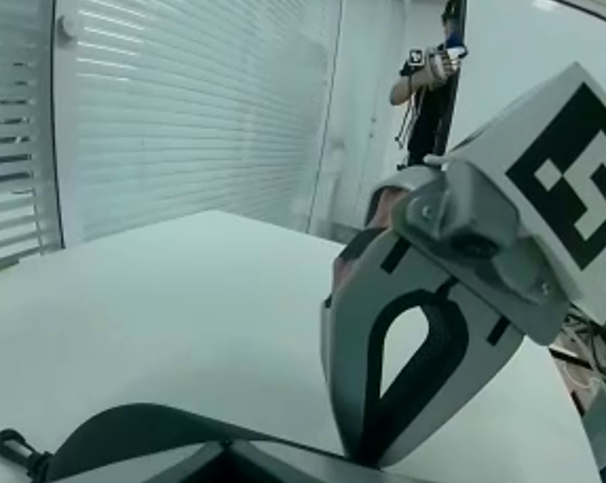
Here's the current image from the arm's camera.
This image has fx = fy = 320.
The dark case at pixel (104, 435) — depth, in cm? 10.1
The spot at (218, 235) — depth, in cm? 51.4
The spot at (433, 382) — depth, in cm? 14.9
The spot at (482, 327) — depth, in cm? 14.6
The spot at (248, 264) — depth, in cm? 42.3
The spot at (471, 224) — depth, in cm? 11.9
